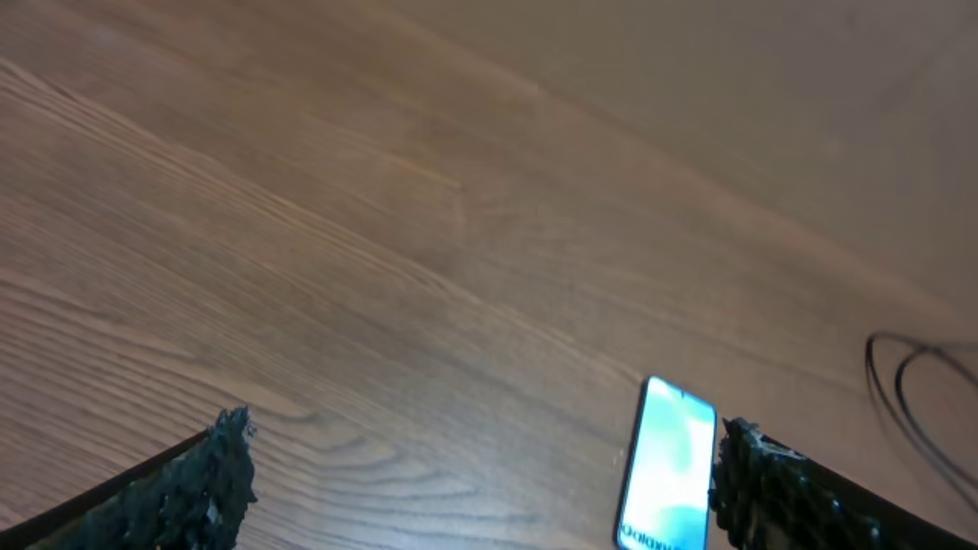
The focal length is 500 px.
how do i move the hand so it points straight at the phone, left/right and up/down
[A] left 14.1 cm / up 27.4 cm
[B] right 14.1 cm / down 27.4 cm
[C] right 14.1 cm / up 27.4 cm
[D] left 14.1 cm / down 27.4 cm
Answer:
B
Report the distance the phone lies ahead of the fingertips along the gripper's heading.
[A] 10.9 cm
[B] 5.8 cm
[C] 20.5 cm
Answer:
C
